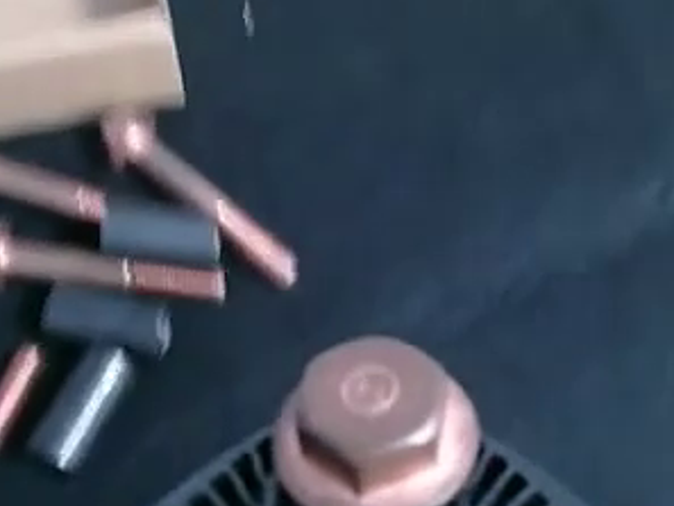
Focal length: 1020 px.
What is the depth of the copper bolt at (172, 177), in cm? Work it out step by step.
Real span ≈ 7.6 cm
Edges: (106, 115), (287, 287)
Span in the image = √((287 − 106)² + (287 − 115)²) = 250 px
Depth = focal length × real span / span in the image = 1020 × 7.6 / 250 = 31.0 cm
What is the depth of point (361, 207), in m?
0.336
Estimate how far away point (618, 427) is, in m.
0.324
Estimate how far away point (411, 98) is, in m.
0.353
